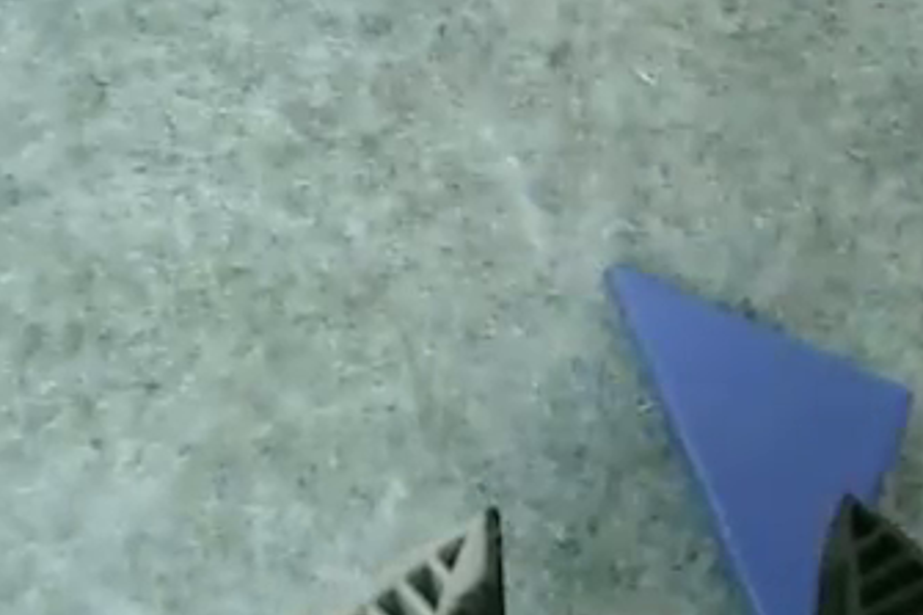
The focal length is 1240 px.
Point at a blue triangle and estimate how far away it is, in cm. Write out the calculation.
Position in the image: (767, 439)
Edges: (703, 484), (909, 396)
Apparent size = sqrt((909 - 703)**2 + (484 - 396)**2) = 224 px
Physical size ~ 3.3 cm
Distance = focal length * physical size / apparent size = 1240 * 3.3 / 224 = 18.3 cm
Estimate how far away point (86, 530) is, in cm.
17.0
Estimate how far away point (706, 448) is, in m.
0.175
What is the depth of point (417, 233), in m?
0.186
